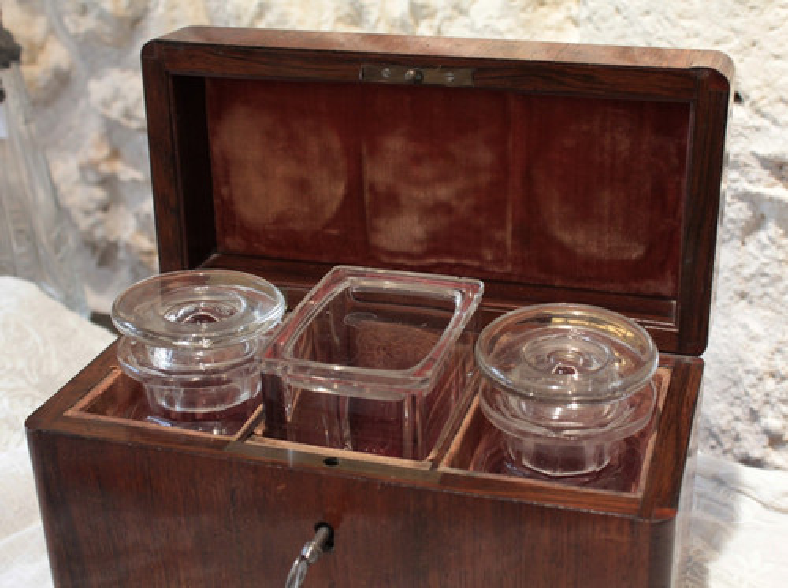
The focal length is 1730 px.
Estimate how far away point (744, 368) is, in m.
1.09
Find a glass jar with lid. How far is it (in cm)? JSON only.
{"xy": [563, 390], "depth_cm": 78.2}
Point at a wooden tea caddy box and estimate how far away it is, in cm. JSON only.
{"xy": [405, 204], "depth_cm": 93.1}
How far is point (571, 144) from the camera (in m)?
0.88
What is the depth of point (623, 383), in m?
0.79
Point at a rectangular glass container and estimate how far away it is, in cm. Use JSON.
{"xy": [371, 361], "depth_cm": 87.3}
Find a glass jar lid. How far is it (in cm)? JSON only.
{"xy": [566, 353], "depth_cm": 83.1}
